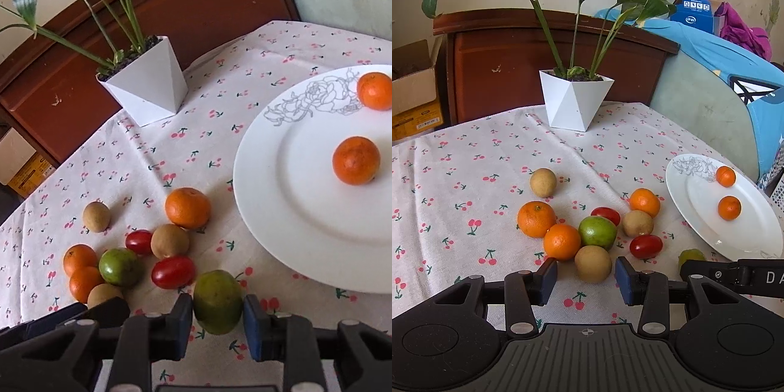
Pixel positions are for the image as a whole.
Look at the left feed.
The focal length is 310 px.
Operator: Need depth of the surface at (310, 153) from the camera. (Unit: cm) Roughly is fine.
Robot: Depth: 21 centimeters.
Operator: Would the surface at (137, 195) be farther from the viewpoint than the oblong green fruit near (218, 302)? Reply YES or NO.
Robot: YES
Operator: Which of the surface at (54, 0) and the surface at (233, 107) is the camera farther from?
Robot: The surface at (54, 0) is further away.
Operator: I'd like to know the distance between the surface at (54, 0) and the oblong green fruit near (218, 302). (Unit: cm) Roughly is fine.
Robot: ~81 centimeters
Operator: In the actual world, the surface at (233, 107) is how far from the surface at (137, 195) (cm)? Roughly is fine.
Robot: It's about 13 centimeters.
Operator: Estimate how far from the lens the surface at (208, 304) is. (Unit: cm) Roughly is fine.
Robot: It's about 14 centimeters away.
Operator: Is distance camera to the surface at (225, 125) smaller than 73 centimeters? Reply YES or NO.
Robot: YES
